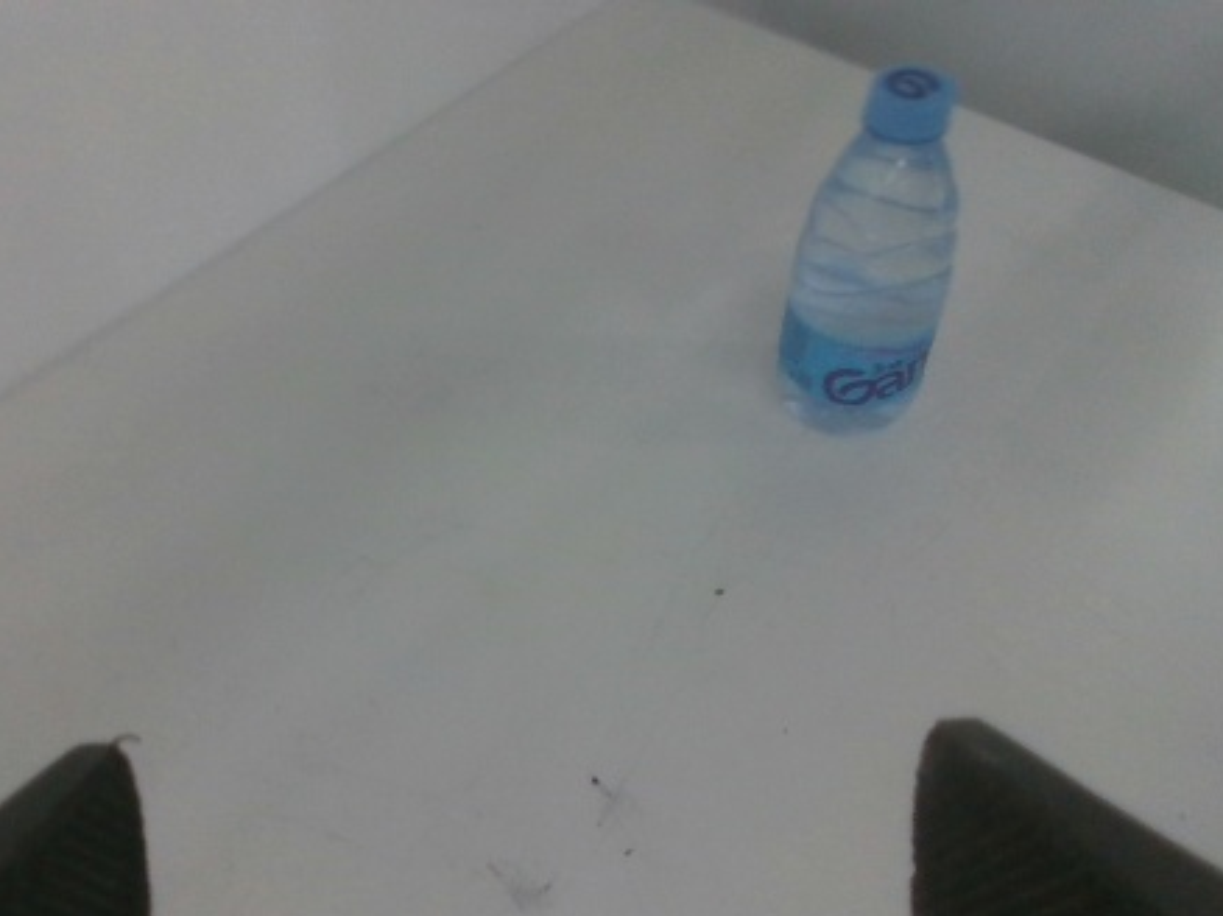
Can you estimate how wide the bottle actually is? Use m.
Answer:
0.059 m
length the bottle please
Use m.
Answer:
0.156 m
